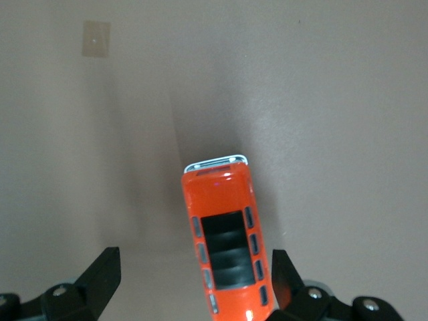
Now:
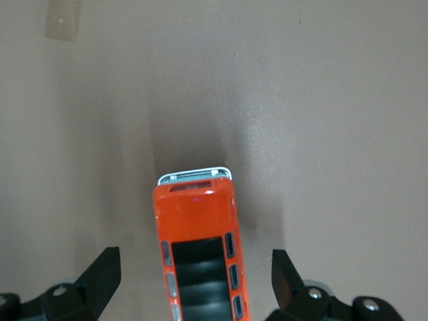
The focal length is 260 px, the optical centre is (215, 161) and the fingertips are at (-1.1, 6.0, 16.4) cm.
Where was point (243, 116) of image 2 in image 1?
[254, 109]
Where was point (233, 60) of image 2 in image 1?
[242, 61]
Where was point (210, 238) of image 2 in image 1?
[232, 212]
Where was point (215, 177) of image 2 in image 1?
[233, 162]
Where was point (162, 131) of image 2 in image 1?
[184, 127]
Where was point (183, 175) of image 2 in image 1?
[205, 164]
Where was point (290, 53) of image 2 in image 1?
[292, 50]
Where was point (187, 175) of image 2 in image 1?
[209, 163]
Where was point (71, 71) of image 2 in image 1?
[105, 83]
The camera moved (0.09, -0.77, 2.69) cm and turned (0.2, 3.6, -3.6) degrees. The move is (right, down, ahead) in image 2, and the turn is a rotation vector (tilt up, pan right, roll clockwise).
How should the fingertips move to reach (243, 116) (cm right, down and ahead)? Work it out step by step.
In image 1: (254, 109)
Lens distortion: small
Corrected for the turn = (254, 109) rotated by (-0.2, -3.6, 3.6) degrees = (241, 112)
Shift in y = 112 - 116 = -4 px, too small to triangulate
Depth ≈ 18.5 cm
Right of the camera = (x - centre x) · depth / focal length = (243 - 215) · 18.5 / 260 = 2.0 cm
Down from the camera = (y - centre y) · depth / focal length = (116 - 161) · 18.5 / 260 = -3.2 cm
From the fingertips = (right, down, depth) - fingertips = (2.0, -3.2, 18.5) - (-1.1, 6.0, 16.4) = (3.1, -9.2, 2.1) cm
Between the fingers? no
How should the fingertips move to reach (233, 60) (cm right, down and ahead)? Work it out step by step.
In image 1: (242, 61)
Lens distortion: small
Corrected for the turn = (242, 61) rotated by (-0.2, -3.6, 3.6) degrees = (232, 64)
Shift in y = 64 - 60 = 4 px, too small to triangulate
Depth ≈ 18.2 cm
Right of the camera = (x - centre x) · depth / focal length = (233 - 215) · 18.2 / 260 = 1.3 cm
Down from the camera = (y - centre y) · depth / focal length = (60 - 161) · 18.2 / 260 = -7.1 cm
From the fingertips = (right, down, depth) - fingertips = (1.3, -7.1, 18.2) - (-1.1, 6.0, 16.4) = (2.4, -13.1, 1.8) cm
Between the fingers? no
